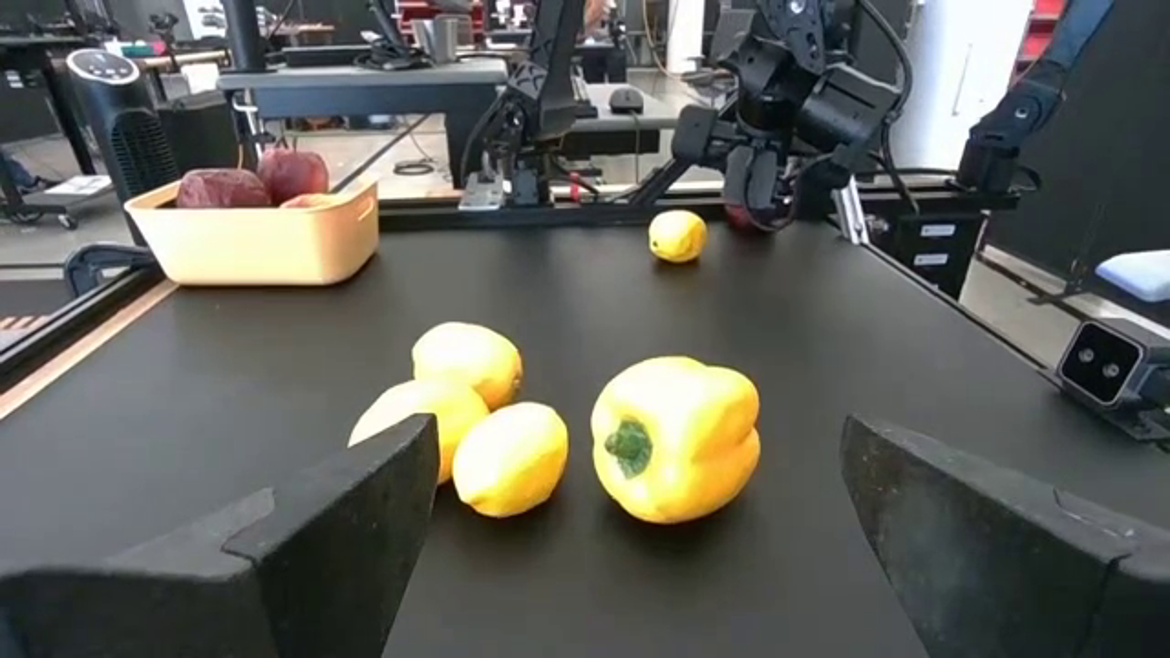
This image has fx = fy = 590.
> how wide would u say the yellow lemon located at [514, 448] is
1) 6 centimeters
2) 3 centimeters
1
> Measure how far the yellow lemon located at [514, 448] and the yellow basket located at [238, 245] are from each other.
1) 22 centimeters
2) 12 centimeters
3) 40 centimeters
3
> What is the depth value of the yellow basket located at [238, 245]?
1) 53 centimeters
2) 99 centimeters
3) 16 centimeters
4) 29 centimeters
1
